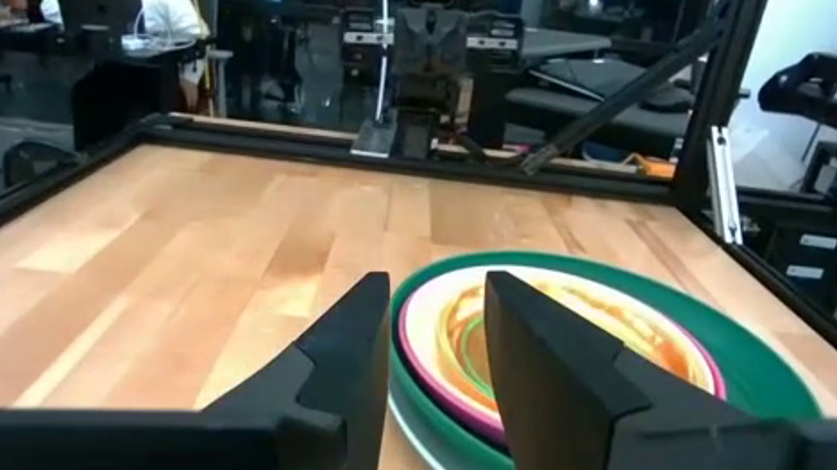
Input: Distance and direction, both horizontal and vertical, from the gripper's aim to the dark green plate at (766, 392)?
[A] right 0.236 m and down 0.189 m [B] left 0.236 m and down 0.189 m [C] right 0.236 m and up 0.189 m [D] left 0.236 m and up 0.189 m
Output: [A]
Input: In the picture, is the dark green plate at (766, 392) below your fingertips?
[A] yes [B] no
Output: [A]
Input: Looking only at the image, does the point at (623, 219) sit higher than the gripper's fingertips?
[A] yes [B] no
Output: [A]
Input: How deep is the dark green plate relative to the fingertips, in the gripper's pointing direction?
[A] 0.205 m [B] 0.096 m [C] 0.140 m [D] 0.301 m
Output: [A]
